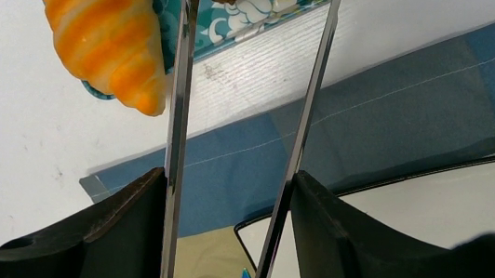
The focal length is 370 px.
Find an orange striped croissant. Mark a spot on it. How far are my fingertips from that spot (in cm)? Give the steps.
Where the fingertips would meet: at (230, 175), depth ≈ 14.9 cm
Orange striped croissant: at (103, 21), depth ≈ 23.7 cm
Ahead = object depth - fingertip depth = 23.7 - 14.9 = 8.8 cm
Right of the fingertips ≈ -8.6 cm
Down from the fingertips ≈ -9.0 cm
Straight-line distance = √(ahead² + right² + down²) = √(8.8² + (-8.6)² + (-9.0)²) = 15.2 cm
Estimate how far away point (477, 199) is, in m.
0.237
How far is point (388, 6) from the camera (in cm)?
23.5
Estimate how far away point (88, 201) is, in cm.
35.3
